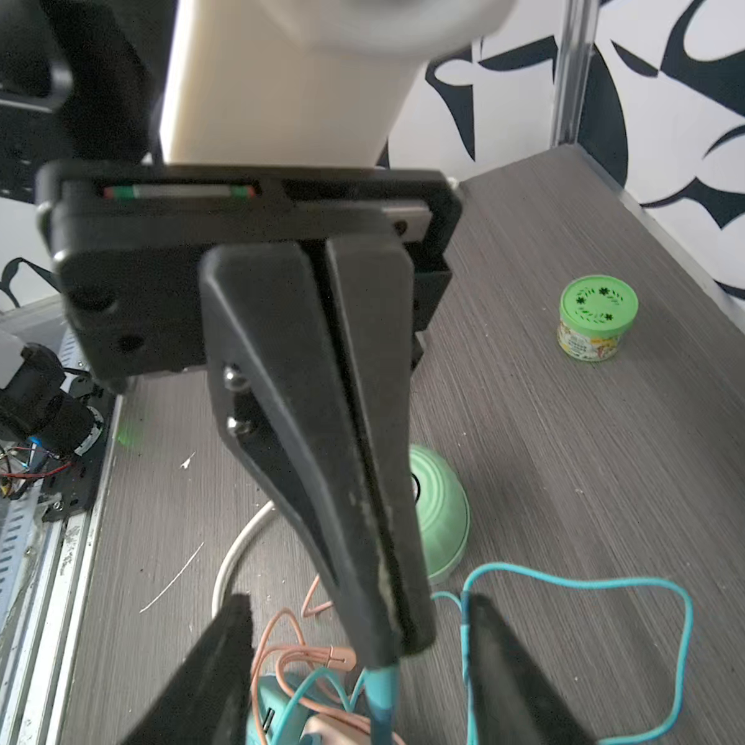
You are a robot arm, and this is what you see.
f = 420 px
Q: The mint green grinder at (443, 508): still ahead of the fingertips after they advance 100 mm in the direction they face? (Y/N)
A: Y
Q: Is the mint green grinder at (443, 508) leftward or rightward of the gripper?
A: Right
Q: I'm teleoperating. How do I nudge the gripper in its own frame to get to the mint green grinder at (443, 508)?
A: Right 42 mm / down 111 mm / forward 151 mm
